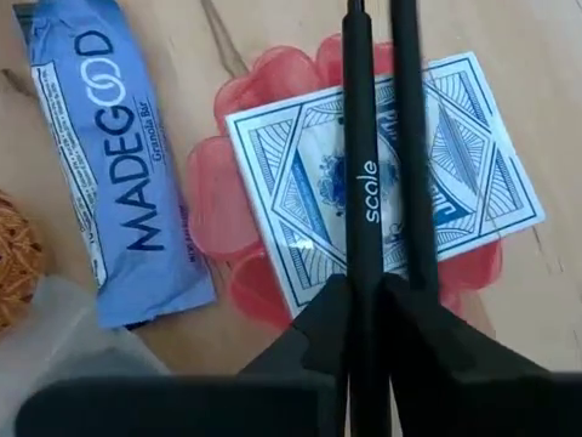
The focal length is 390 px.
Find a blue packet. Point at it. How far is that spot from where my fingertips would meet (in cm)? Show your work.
Where the fingertips would meet: pixel (361, 288), depth ≈ 10.9 cm
Blue packet: pixel (91, 77), depth ≈ 14.7 cm
Forward = object depth - fingertip depth = 14.7 - 10.9 = 3.8 cm
Right of the fingertips ≈ -9.9 cm
Down from the fingertips ≈ -7.3 cm
Total distance = √(forward² + right² + down²) = √(3.8² + (-9.9)² + (-7.3)²) = 12.9 cm
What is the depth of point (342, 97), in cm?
12.7
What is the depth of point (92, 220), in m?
0.138
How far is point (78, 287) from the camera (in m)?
0.145
